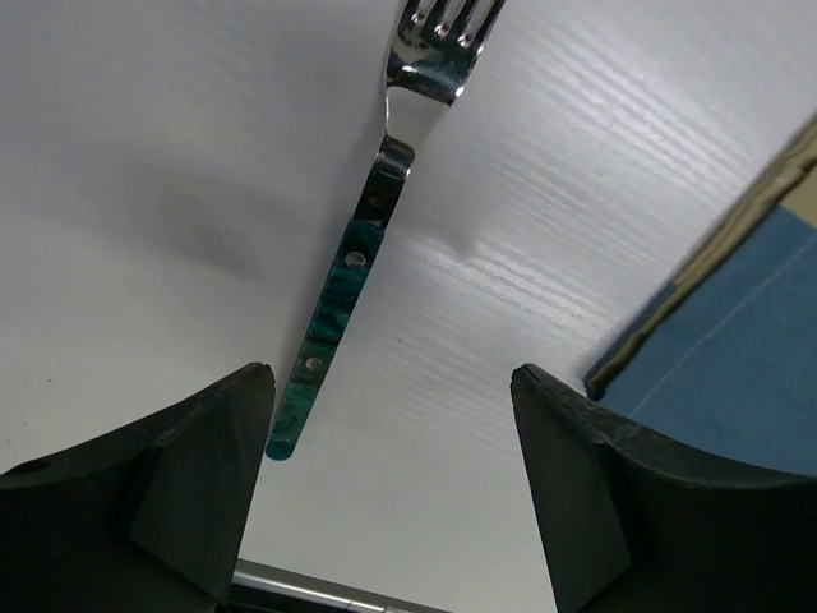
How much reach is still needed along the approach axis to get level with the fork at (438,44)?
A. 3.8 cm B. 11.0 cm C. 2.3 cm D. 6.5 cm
D
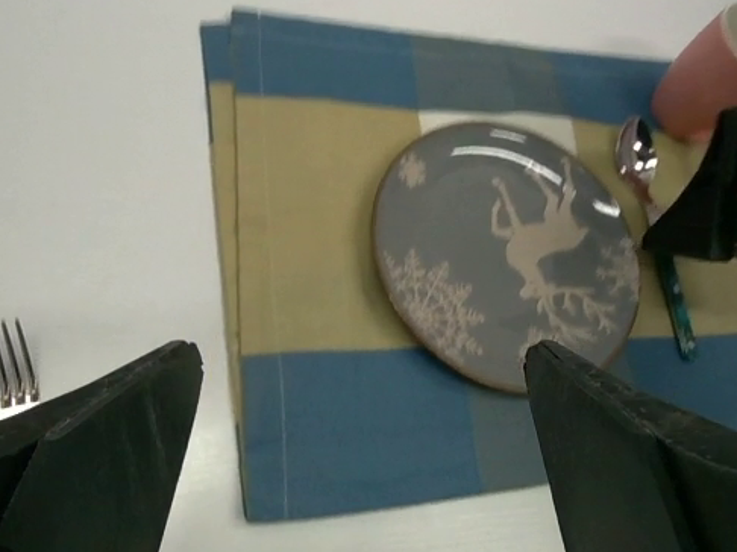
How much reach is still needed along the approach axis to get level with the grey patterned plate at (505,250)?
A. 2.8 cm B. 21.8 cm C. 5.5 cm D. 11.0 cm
B
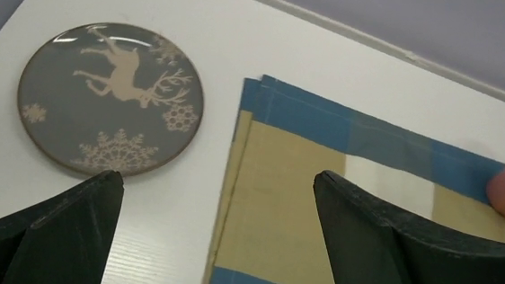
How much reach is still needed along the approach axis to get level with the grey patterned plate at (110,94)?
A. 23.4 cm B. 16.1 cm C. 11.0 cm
A
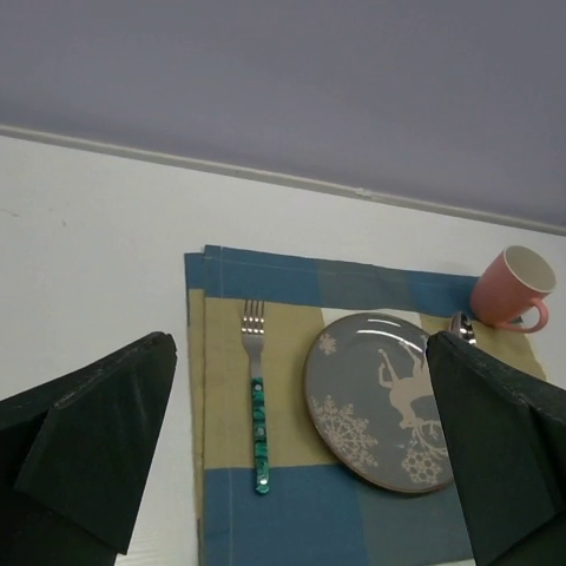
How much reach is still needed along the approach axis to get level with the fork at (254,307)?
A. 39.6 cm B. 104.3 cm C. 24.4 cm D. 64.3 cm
C
